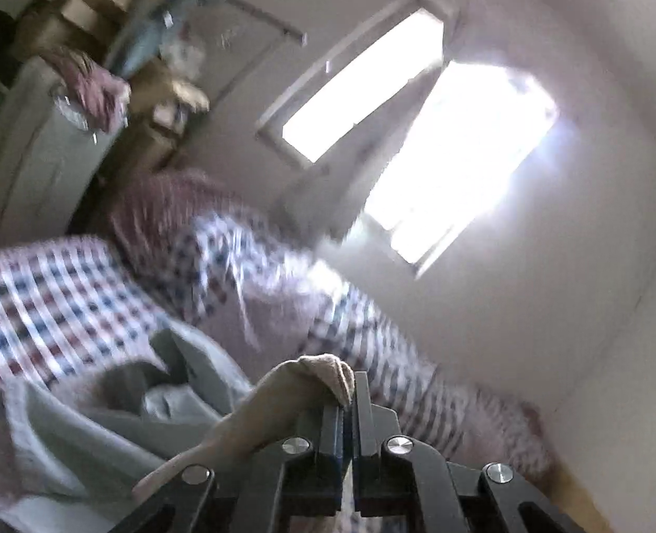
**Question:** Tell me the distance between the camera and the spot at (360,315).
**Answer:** 3.3 feet

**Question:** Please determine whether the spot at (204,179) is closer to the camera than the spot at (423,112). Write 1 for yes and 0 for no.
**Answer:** 1

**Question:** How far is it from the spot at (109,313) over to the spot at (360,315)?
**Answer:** 2.3 feet

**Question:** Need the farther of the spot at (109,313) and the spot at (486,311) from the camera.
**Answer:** the spot at (486,311)

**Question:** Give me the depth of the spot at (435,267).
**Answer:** 4.4 feet

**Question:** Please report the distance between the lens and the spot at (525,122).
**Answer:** 4.3 feet

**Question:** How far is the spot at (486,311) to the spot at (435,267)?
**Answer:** 1.1 feet

